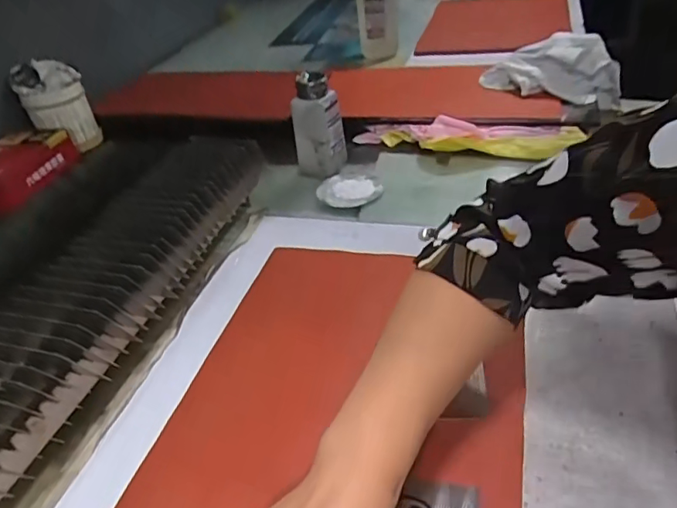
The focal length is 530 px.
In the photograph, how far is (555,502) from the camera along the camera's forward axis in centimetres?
32.7

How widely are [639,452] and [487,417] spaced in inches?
3.92

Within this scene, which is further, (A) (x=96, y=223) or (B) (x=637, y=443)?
(A) (x=96, y=223)

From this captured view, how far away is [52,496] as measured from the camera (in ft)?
1.24

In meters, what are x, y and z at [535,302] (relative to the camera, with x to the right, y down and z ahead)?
(0.139, 0.034, 0.369)

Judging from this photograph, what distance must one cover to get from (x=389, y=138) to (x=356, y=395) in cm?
53.7

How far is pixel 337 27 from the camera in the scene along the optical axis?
3.919ft

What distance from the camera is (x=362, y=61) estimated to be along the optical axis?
1.00 meters

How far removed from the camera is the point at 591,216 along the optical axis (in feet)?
0.92

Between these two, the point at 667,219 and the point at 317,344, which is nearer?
the point at 667,219

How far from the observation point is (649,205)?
9.99 inches

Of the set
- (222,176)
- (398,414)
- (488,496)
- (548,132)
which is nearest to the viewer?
(398,414)

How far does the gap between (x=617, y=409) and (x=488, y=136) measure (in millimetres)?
447

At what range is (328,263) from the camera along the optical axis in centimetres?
54.0

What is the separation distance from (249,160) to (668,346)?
0.45 meters

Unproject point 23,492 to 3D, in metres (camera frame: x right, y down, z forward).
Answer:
(-0.236, 0.179, 0.395)

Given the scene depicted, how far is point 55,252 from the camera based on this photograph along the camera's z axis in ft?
1.94

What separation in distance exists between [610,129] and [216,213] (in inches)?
18.31

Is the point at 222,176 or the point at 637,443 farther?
the point at 222,176

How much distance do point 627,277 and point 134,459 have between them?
34.5 centimetres

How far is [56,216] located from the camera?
597 mm

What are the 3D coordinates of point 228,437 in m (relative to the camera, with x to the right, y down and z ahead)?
(-0.079, 0.132, 0.378)

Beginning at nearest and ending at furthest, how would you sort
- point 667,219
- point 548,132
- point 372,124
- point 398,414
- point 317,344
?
point 667,219, point 398,414, point 317,344, point 548,132, point 372,124
